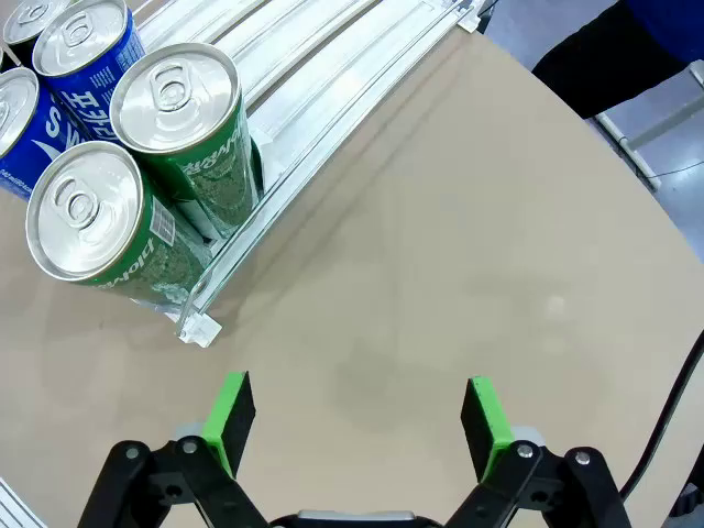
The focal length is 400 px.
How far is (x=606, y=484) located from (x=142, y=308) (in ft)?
0.89

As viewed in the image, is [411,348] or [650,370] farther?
[650,370]

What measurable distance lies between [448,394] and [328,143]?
7.90 inches

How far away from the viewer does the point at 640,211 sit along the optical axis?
32.5 cm

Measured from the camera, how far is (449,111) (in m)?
0.30

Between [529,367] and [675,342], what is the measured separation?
20.7 centimetres

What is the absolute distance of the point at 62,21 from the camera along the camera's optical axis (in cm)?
12.2

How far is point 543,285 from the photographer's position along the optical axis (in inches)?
11.52

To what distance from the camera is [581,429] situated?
282mm

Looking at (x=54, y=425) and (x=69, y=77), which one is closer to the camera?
(x=69, y=77)

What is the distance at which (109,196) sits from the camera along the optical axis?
4.65 inches

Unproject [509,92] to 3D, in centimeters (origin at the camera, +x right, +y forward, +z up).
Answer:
(14.6, 31.7, 16.7)

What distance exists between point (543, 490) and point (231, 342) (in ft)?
0.70

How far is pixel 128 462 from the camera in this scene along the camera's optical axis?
0.08 m

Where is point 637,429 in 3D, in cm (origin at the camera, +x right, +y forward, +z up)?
(27.9, 29.2, -15.1)

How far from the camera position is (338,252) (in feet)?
0.89

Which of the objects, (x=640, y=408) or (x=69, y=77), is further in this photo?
(x=640, y=408)

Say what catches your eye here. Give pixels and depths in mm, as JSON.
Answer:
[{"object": "green cans", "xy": [182, 122], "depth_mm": 126}, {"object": "rail", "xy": [320, 105], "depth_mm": 282}]
